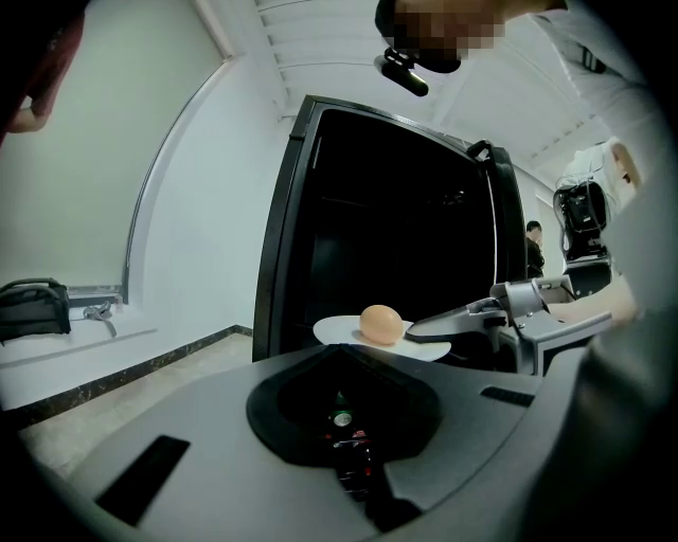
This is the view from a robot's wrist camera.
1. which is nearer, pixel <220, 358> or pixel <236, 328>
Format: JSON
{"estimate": "pixel <220, 358>"}
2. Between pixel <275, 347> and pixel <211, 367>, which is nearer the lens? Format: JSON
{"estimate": "pixel <275, 347>"}
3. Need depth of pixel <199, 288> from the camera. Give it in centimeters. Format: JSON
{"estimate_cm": 92.7}
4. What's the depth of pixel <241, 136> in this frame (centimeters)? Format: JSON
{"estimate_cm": 98.7}
